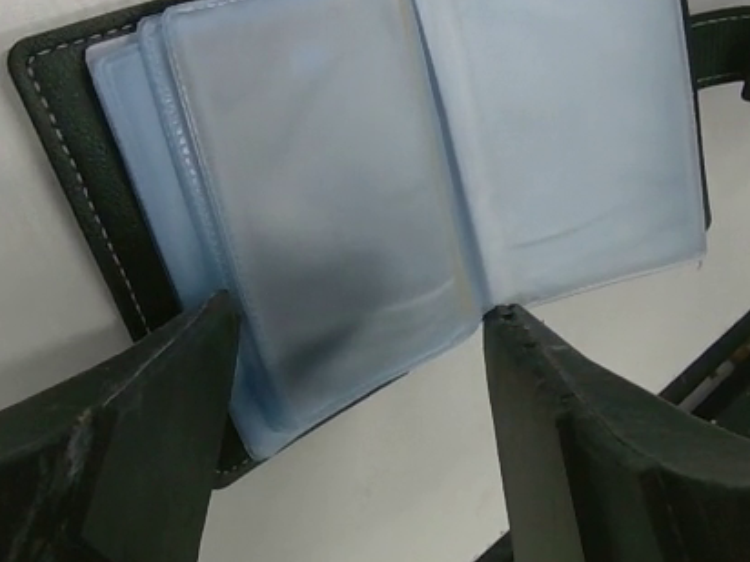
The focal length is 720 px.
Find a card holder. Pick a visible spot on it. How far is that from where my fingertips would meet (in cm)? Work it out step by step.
Where the fingertips would meet: at (358, 322), depth ≈ 14.9 cm
Card holder: at (417, 124), depth ≈ 16.7 cm
Forward = object depth - fingertip depth = 16.7 - 14.9 = 1.8 cm
Right of the fingertips ≈ 1.3 cm
Down from the fingertips ≈ -4.4 cm
Distance = √(forward² + right² + down²) = √(1.8² + 1.3² + (-4.4)²) = 4.9 cm
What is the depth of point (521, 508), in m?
0.12
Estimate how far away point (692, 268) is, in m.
0.25
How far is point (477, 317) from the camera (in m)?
0.19
